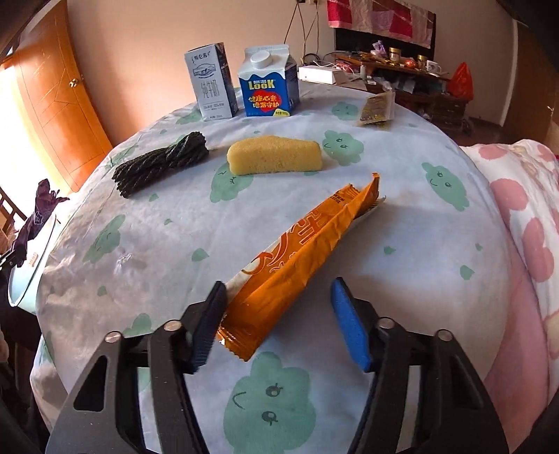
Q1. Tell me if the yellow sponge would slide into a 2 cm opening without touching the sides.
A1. No.

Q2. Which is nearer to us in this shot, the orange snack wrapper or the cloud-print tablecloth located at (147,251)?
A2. The orange snack wrapper.

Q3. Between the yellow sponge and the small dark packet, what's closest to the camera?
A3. The yellow sponge.

